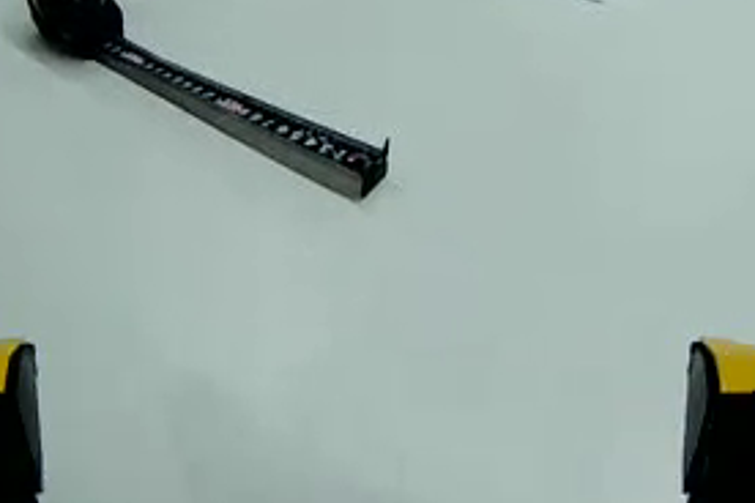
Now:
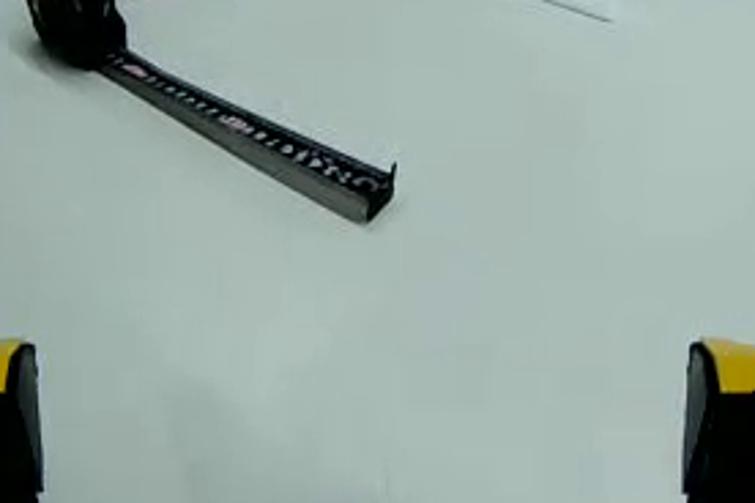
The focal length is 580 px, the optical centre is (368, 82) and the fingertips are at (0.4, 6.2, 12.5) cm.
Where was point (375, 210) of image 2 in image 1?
[369, 186]
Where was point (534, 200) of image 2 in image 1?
[528, 180]
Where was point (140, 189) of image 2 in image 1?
[139, 173]
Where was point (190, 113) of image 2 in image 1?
[187, 97]
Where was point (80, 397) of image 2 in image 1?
[81, 396]
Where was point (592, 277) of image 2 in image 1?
[585, 256]
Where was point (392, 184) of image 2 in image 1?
[386, 160]
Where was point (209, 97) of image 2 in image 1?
[205, 80]
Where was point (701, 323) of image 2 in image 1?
[695, 307]
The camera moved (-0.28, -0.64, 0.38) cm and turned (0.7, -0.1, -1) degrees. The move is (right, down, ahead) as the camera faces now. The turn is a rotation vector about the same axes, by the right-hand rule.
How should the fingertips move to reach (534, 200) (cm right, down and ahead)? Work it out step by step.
In image 1: (528, 180)
Lens distortion: too large to triangulate
Depth ≈ 30.5 cm
Right of the camera ≈ 9.1 cm
Down from the camera ≈ 6.5 cm
Offset = (right, down, depth) - fingertips = (9.1, 6.5, 30.5) - (0.4, 6.2, 12.5) = (8.7, 0.3, 18.0) cm
Would closing now pinch that exact spot? no
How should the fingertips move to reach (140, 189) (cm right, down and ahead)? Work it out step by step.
In image 1: (139, 173)
Lens distortion: too large to triangulate
Depth ≈ 29.7 cm
Right of the camera ≈ -12.5 cm
Down from the camera ≈ 5.9 cm
Offset = (right, down, depth) - fingertips = (-12.5, 5.9, 29.7) - (0.4, 6.2, 12.5) = (-12.9, -0.3, 17.2) cm
Would closing now pinch that exact spot? no
